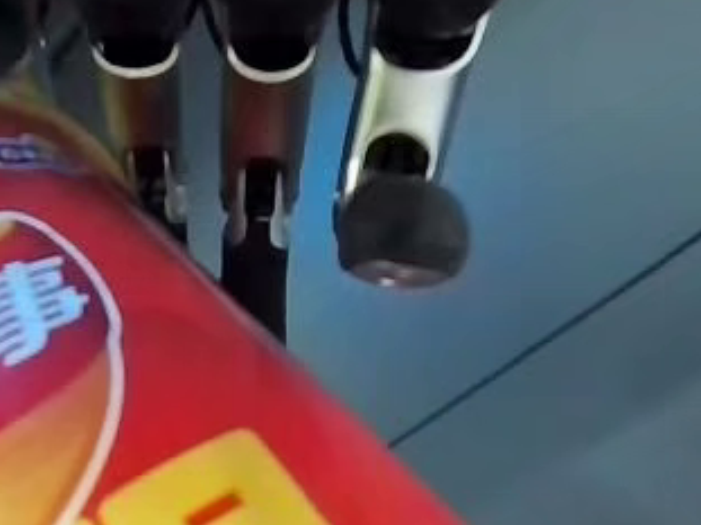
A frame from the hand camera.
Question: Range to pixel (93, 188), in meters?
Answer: I'd estimate 0.105 meters.

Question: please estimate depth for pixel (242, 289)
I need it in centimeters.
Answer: Looks like 14.8 centimeters.

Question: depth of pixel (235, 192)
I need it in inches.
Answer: Somewhere near 5.5 inches.

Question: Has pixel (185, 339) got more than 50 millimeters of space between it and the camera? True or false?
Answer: true

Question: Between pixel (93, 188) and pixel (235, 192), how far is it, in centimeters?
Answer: About 3.9 centimeters.

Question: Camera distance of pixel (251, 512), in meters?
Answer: Somewhere near 0.066 meters.

